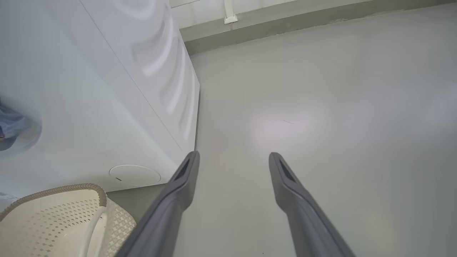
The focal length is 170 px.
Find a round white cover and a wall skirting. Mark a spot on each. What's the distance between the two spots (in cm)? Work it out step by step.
Round white cover: pixel (135, 175), depth: about 36.6 cm
Wall skirting: pixel (285, 21), depth: about 74.3 cm
Offset across the image: about 71.9 cm
Depth offset = 74.3 - 36.6 = 37.7 cm
Total distance = sqrt(offset across the image^2 + depth offset^2) = sqrt(71.9^2 + 37.7^2) = 81.2 cm
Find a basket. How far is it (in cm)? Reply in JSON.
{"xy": [54, 221], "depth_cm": 37.5}
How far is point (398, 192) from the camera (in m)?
0.305
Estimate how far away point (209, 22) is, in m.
0.856
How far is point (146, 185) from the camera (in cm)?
41.1
